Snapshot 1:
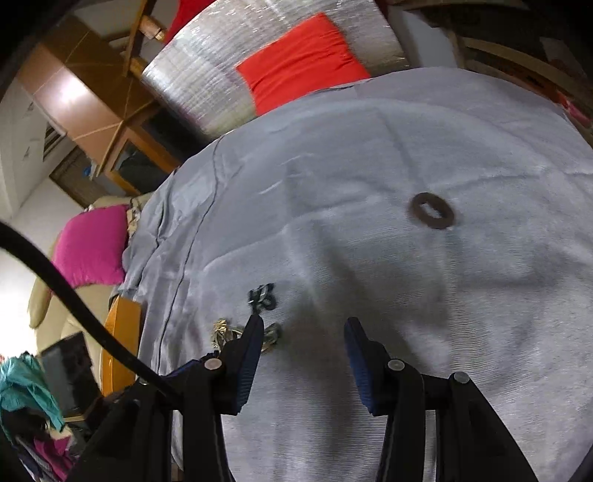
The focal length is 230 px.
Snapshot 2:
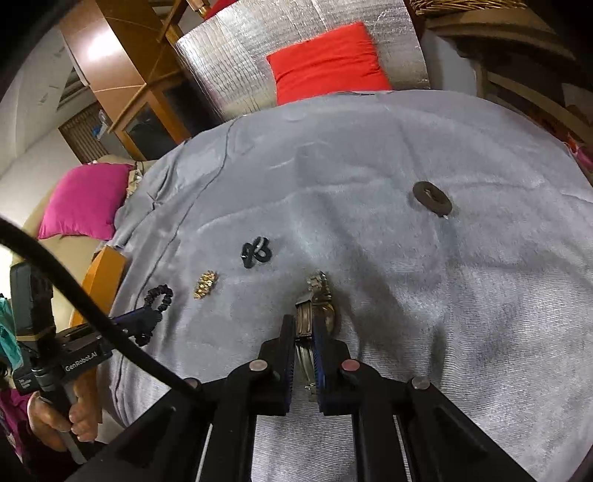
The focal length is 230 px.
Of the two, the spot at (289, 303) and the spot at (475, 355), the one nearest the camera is the spot at (475, 355).
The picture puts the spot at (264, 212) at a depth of 0.28 m.
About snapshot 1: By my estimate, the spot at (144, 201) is 0.80 m from the camera.
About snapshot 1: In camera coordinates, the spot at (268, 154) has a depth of 0.46 m.
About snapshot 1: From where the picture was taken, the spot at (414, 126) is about 0.24 m away.
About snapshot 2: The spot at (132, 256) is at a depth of 0.42 m.
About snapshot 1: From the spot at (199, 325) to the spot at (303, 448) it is 0.21 m.
